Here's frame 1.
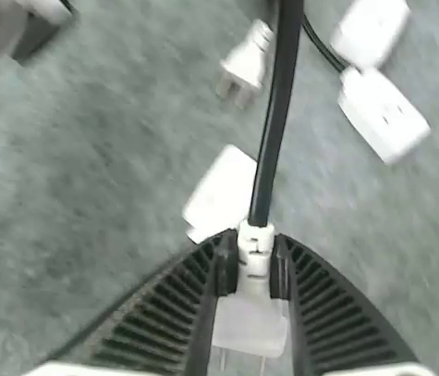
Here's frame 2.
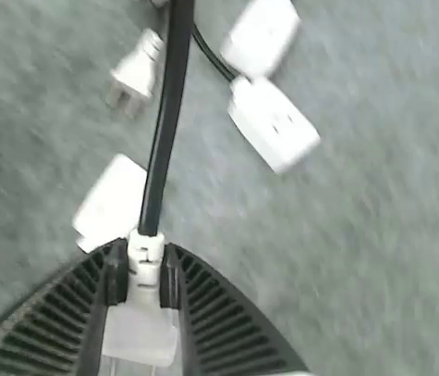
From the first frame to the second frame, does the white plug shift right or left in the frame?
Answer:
Left.
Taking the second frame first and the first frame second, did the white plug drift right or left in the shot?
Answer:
Right.
